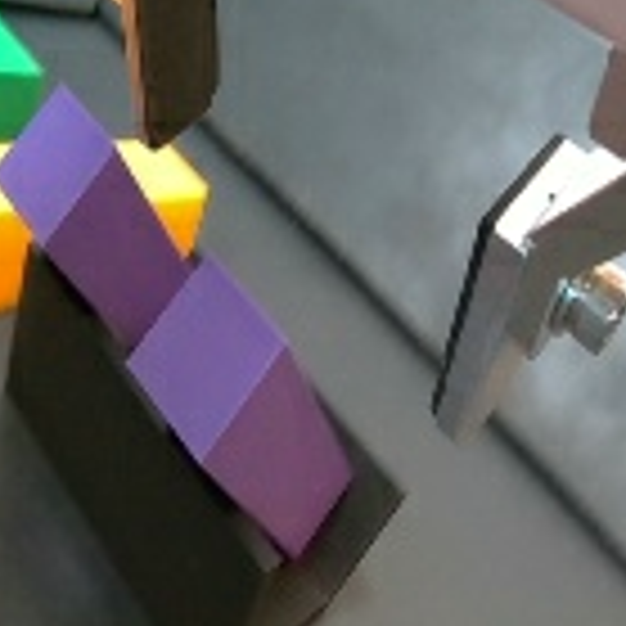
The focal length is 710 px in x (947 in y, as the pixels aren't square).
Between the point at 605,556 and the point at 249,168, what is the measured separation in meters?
0.277

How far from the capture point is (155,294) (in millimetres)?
239

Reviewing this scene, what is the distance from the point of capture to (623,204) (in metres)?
0.094

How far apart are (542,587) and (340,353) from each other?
13.1cm

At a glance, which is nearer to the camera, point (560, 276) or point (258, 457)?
point (560, 276)

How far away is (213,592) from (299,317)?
198mm

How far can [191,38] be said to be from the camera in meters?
0.154

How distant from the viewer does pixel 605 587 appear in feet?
1.120

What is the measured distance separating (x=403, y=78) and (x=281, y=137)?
8.5 cm

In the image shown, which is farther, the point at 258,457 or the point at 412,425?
the point at 412,425

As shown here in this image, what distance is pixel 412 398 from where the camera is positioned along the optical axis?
0.379 metres

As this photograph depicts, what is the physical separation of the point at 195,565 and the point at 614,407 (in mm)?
268

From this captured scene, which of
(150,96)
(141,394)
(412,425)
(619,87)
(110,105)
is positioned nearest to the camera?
(619,87)

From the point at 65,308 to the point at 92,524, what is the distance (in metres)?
0.055

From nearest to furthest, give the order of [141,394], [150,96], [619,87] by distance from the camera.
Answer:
1. [619,87]
2. [150,96]
3. [141,394]

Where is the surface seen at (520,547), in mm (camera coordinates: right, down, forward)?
(97, 83, 333)

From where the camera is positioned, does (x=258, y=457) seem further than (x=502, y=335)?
Yes

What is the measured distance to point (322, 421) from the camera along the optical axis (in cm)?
20.5

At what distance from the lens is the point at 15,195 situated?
0.199 meters

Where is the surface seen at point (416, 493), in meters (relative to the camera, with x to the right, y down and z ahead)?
(0.047, 0.062, 0.325)

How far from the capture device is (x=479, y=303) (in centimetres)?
11.2

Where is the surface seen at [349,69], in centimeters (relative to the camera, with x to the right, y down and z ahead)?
(2.3, -12.2, 48.8)

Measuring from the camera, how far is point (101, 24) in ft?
1.819
